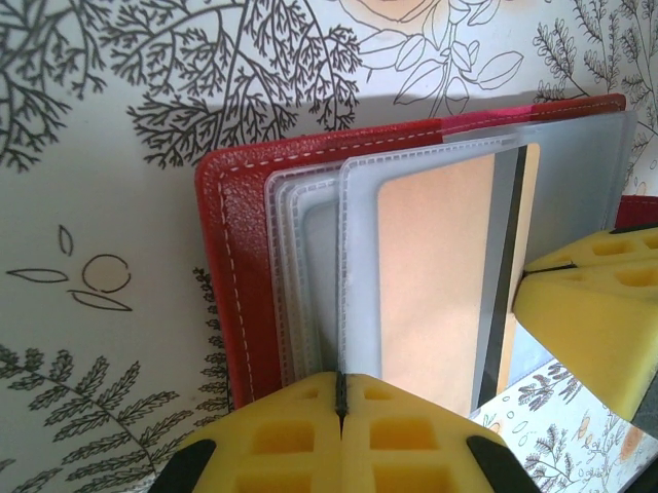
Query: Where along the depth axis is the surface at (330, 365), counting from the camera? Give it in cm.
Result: about 9.3 cm
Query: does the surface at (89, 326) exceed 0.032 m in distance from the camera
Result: yep
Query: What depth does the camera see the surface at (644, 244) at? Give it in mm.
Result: about 116 mm
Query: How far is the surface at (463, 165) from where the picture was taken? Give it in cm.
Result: about 9.7 cm
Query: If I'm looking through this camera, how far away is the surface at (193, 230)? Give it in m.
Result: about 0.076 m
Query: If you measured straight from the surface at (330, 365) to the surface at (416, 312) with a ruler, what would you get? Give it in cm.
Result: about 2.6 cm
